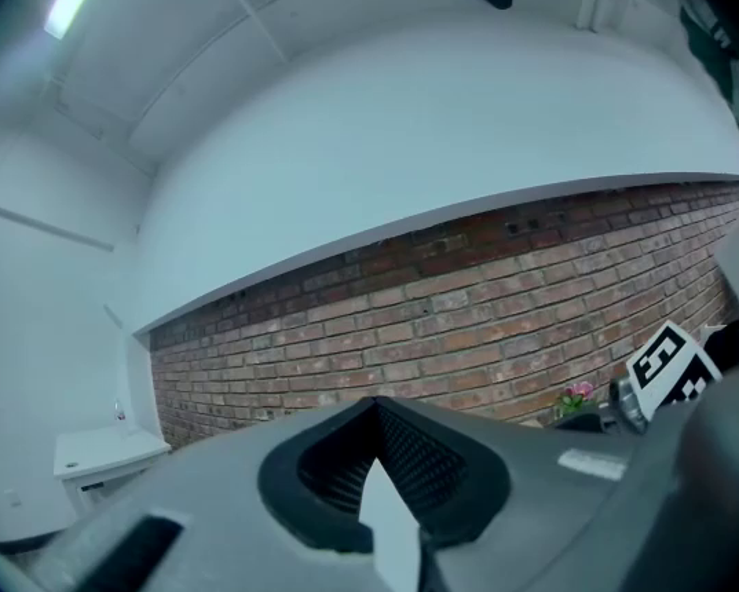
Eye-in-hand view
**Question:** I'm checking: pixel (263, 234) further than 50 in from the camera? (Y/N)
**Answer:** N

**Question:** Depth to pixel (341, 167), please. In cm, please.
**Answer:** about 61.8 cm

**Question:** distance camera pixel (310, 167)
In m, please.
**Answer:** about 0.660 m

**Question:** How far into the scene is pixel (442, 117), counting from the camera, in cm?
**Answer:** about 54.3 cm

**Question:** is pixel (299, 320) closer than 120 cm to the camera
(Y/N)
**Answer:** Y

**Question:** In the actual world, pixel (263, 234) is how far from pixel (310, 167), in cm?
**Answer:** about 29.5 cm

